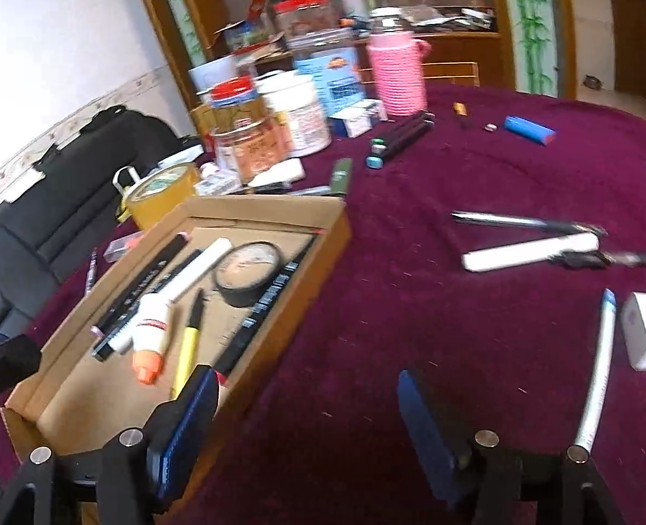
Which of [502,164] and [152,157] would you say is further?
[152,157]

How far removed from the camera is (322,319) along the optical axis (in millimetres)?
232

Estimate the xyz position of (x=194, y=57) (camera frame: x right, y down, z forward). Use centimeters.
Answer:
(-64.7, -108.2, 141.8)

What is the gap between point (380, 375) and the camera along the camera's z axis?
7.50 inches

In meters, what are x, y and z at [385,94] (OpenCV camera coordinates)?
(0.102, -0.272, 0.488)

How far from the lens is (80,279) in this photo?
1.200 feet

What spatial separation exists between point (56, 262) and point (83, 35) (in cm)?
117.3

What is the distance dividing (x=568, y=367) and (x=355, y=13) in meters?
1.429

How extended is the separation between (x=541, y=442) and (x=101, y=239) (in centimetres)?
134.4

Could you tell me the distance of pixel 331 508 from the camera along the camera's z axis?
0.444 ft

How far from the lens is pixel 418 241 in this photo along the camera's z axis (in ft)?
0.894

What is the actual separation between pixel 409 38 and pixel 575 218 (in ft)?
1.184

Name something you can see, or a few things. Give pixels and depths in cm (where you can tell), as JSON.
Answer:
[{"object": "white marker", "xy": [526, 253], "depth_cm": 22.3}, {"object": "white pen", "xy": [597, 370]}]

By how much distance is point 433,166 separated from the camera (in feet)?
1.201

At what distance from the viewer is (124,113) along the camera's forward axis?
1.236 metres

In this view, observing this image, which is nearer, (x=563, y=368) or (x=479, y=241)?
(x=563, y=368)

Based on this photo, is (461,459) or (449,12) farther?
(449,12)

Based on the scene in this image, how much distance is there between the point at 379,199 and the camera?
0.331 m
